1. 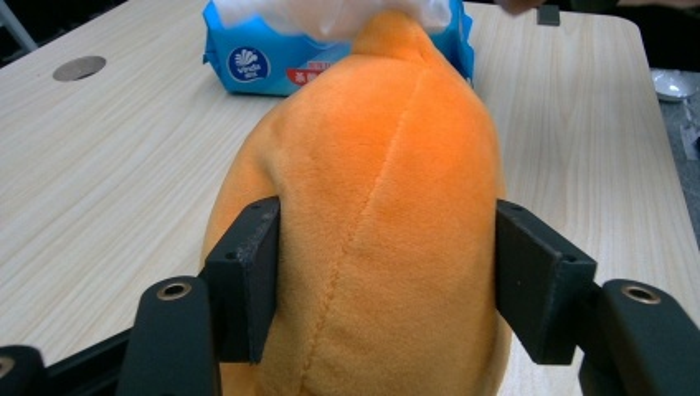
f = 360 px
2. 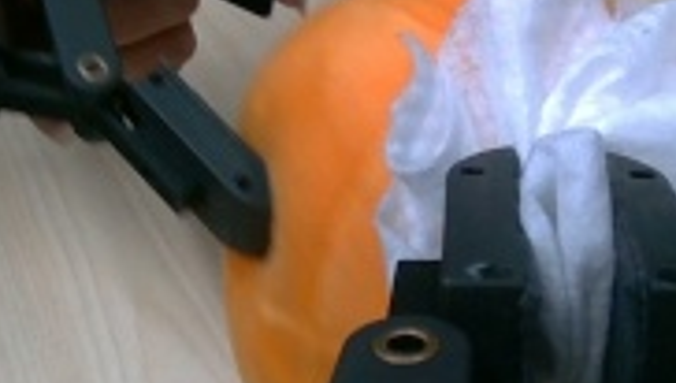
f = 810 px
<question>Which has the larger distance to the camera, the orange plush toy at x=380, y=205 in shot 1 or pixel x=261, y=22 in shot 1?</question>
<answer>pixel x=261, y=22 in shot 1</answer>
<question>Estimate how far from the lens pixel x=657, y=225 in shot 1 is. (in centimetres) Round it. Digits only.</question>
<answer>21</answer>
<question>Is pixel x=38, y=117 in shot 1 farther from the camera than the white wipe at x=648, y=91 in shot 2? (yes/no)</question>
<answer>yes</answer>
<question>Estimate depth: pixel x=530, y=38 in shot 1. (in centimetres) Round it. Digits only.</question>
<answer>35</answer>
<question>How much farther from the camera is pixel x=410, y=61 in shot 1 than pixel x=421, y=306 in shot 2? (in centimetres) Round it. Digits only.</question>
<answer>2</answer>
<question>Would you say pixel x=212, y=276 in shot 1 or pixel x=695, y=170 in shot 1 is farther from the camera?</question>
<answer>pixel x=695, y=170 in shot 1</answer>
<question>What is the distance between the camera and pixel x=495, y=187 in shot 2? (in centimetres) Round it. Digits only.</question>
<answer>9</answer>
